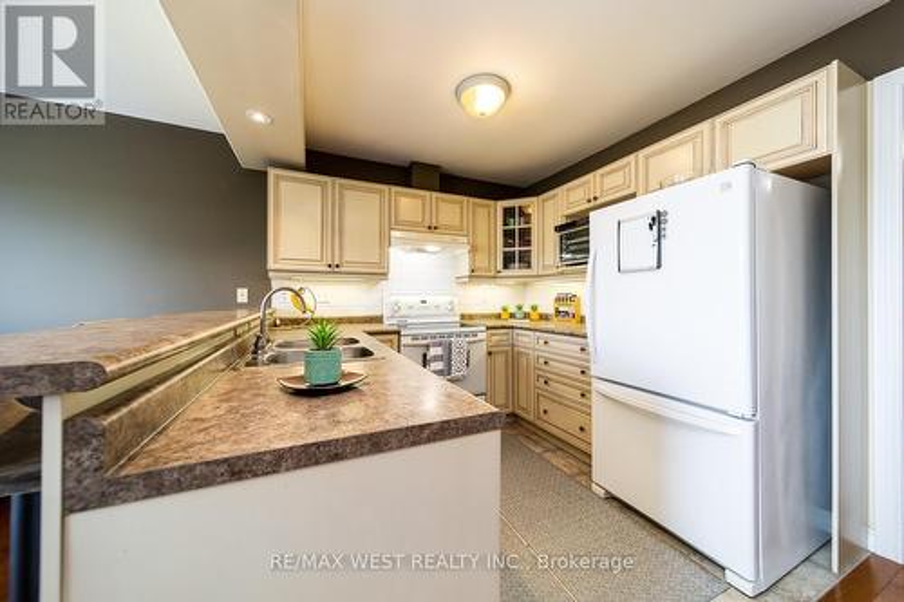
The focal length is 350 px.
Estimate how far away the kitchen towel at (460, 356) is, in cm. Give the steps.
Edges: (459, 337), (458, 380)
Actual size ≈ 36.2 cm
Apparent size = √((459 − 458)² + (380 − 337)²) = 43 px
Depth = focal length × actual size / apparent size = 350 × 36.2 / 43 = 294.7 cm
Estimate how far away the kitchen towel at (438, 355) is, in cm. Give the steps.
Edges: (441, 339), (441, 375)
Actual size ≈ 30.0 cm
Apparent size = 375 − 339 = 36 px
Depth = focal length × actual size / apparent size = 350 × 30.0 / 36 = 291.7 cm
